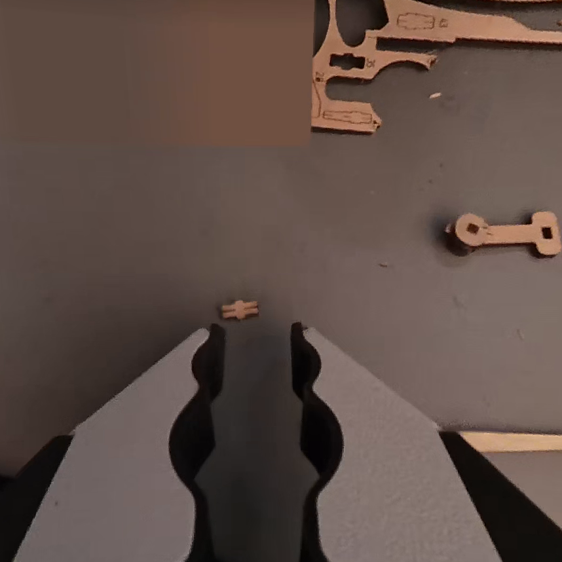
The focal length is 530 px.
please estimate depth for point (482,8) Estimated at 215 millimeters.
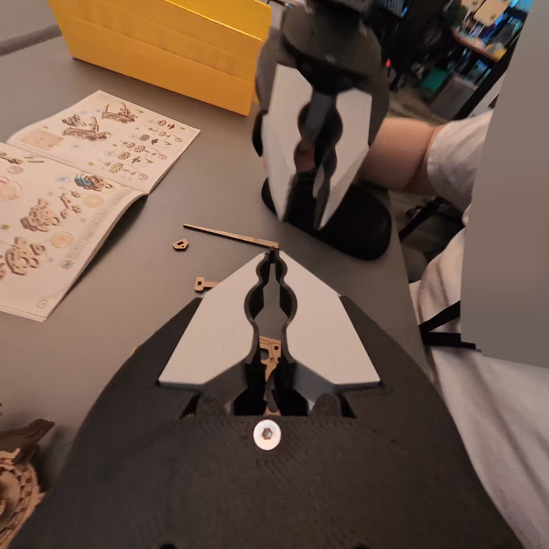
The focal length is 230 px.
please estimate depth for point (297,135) Estimated at 140 millimeters.
